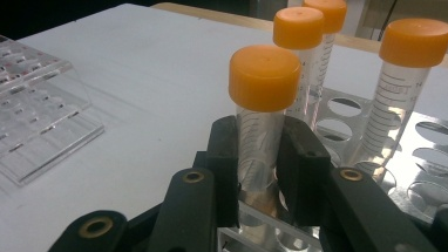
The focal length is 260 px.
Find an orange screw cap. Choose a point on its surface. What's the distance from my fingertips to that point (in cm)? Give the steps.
Where the fingertips would meet: pixel (259, 155), depth ≈ 11.2 cm
Orange screw cap: pixel (298, 20), depth ≈ 10.0 cm
Ahead = object depth - fingertip depth = 10.0 - 11.2 = -1.2 cm
Right of the fingertips ≈ 1.4 cm
Down from the fingertips ≈ -5.4 cm
Straight-line distance = sqrt(ahead^2 + right^2 + down^2) = sqrt((-1.2)^2 + 1.4^2 + (-5.4)^2) = 5.7 cm
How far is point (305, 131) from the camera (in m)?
0.089
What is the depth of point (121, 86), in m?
0.307
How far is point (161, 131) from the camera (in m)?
0.245
